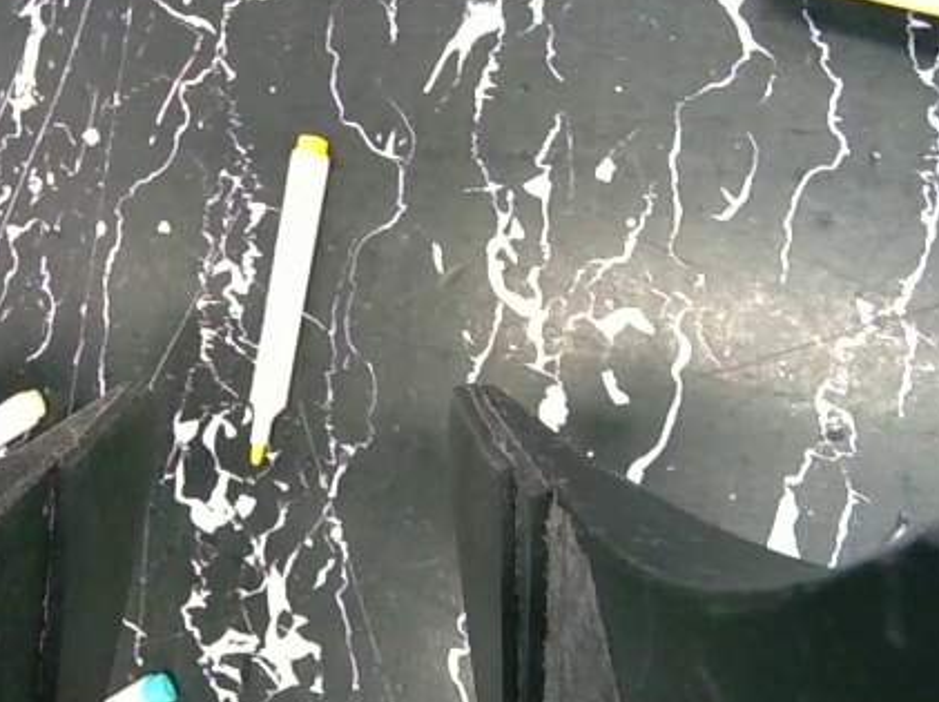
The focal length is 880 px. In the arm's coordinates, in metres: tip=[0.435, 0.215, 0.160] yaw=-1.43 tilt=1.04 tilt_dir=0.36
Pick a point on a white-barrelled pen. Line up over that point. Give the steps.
White-barrelled pen: at (308, 168)
Going straight down, the gripper lands at: (465, 402)
Offset right in the image ≈ -0.049 m
Offset up in the image ≈ 0.079 m
Image right, in the arm's axes = (cos(yaw), sin(yaw)) = (cos(-1.43), sin(-1.43)) = (0.140, -0.990)
Image up, in the arm's axes = (-sin(yaw), cos(yaw)) = (0.990, 0.140)
Move = offset right · image right + offset up · image up = -0.049 · (0.140, -0.990) + 0.079 · (0.990, 0.140) = (0.071, 0.060) m
New position = tip + move = (0.435, 0.215) + (0.071, 0.060) = (0.506, 0.275) m
Length of the move = √(0.071² + 0.060²) = 0.093 m
Lined up before moving (within 0.02 m)? 0.093 ≥ 0.02, so no
